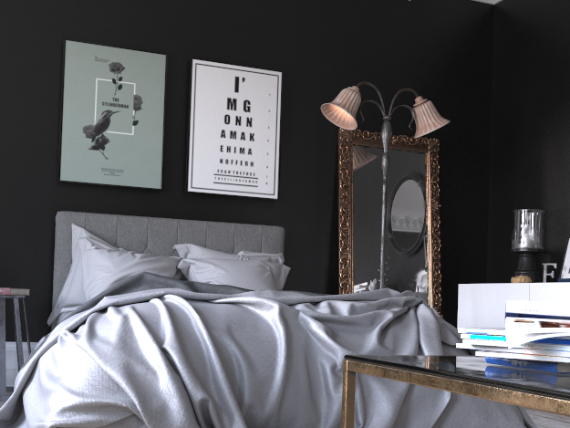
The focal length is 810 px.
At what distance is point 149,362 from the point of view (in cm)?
341

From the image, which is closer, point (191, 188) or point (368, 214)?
point (191, 188)

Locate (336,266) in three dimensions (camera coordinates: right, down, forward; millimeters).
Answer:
(437, 445, 6894)

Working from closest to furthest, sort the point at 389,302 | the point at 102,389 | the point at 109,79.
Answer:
the point at 102,389 < the point at 389,302 < the point at 109,79

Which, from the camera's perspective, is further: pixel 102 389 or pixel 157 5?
pixel 157 5

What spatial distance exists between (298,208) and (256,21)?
5.16 feet

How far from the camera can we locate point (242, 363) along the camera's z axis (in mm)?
3574

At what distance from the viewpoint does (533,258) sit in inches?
259

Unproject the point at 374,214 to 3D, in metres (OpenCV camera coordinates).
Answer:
(0.77, 0.00, 6.97)

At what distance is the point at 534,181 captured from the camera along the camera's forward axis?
6923mm

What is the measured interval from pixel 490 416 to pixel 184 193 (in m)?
3.37

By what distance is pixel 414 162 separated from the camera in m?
7.21

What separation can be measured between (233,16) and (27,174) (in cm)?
210

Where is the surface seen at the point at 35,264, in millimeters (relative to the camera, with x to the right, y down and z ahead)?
(-1848, 374, 6008)

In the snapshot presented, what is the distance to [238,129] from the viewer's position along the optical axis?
6.63 meters

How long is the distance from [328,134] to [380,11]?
123 cm

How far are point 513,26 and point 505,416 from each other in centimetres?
454

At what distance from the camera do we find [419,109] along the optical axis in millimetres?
6497

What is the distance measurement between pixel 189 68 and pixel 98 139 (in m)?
0.94

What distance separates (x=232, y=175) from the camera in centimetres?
657

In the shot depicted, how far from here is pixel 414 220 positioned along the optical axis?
23.3 feet

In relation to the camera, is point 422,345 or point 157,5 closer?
point 422,345

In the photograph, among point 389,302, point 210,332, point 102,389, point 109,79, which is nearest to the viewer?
point 102,389
